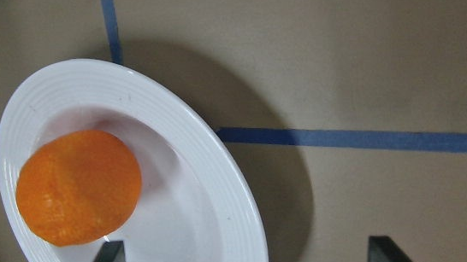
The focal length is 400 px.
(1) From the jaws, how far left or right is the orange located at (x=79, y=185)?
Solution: left 0.090 metres
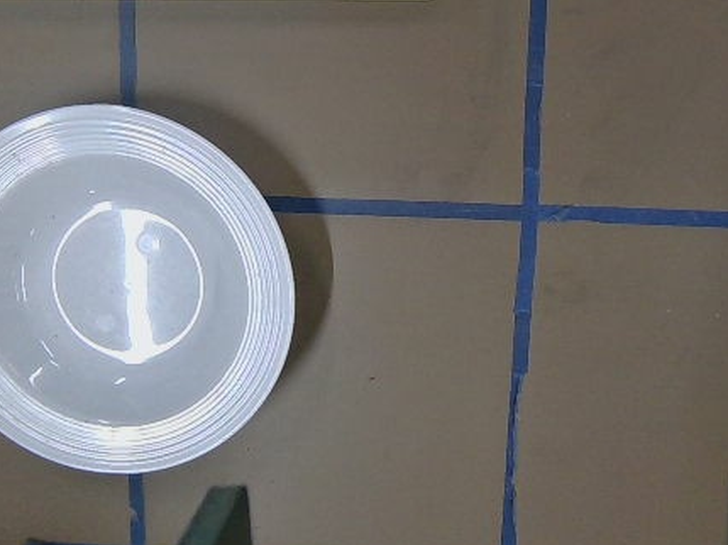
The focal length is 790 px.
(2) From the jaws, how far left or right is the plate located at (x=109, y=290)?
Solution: left 0.210 metres
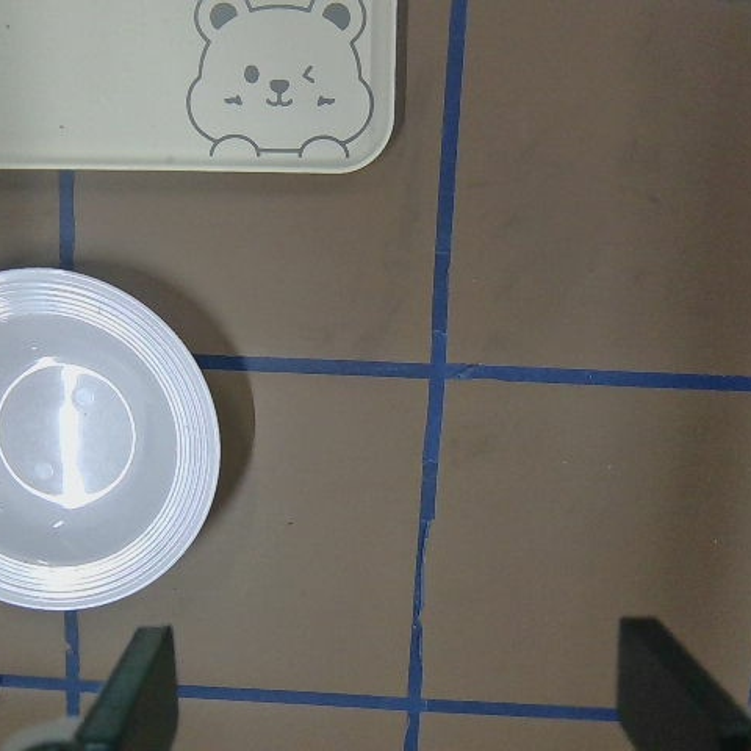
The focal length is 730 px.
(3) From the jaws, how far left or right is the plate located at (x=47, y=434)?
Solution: left 0.208 metres
